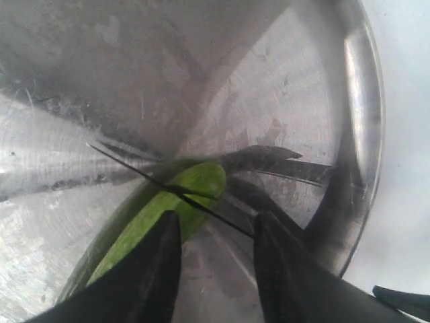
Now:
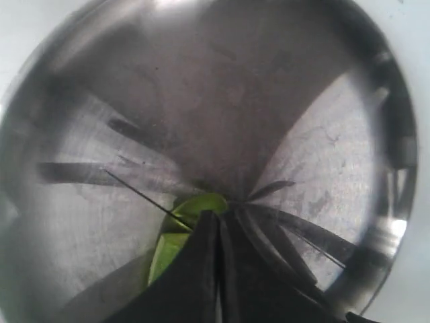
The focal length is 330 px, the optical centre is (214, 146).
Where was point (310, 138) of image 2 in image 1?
[233, 61]
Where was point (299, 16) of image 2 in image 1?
out of view
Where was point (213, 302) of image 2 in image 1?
on the gripper
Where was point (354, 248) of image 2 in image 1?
[329, 173]
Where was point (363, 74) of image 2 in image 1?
out of view
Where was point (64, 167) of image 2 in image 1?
out of view
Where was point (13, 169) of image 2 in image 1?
out of view
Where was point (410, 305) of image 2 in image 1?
[417, 215]
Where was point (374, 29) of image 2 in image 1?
out of view
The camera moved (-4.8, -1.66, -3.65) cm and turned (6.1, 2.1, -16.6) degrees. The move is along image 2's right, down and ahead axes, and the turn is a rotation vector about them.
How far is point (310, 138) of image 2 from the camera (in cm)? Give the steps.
Same point in image 1: (233, 61)
Lens distortion: small
Without the rotation = (233, 61) rotated by (-6.1, -2.1, 16.6) degrees = (239, 104)
Shift in x = 239 - 310 = -71 px
Pixels from centre = 239 - 214 = 25 px
Depth = (focal length * move right - pixels from centre * move ahead) / shift = (330 * (-4.8) - 25 * (-3.65)) / (-71) = (-1584 - (-91.25)) / (-71) = -1492.75 / (-71) = 21.0 cm
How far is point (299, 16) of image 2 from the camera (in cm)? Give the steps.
Same point in image 1: out of view, so can't triangulate
Estimated depth: about 18.2 cm
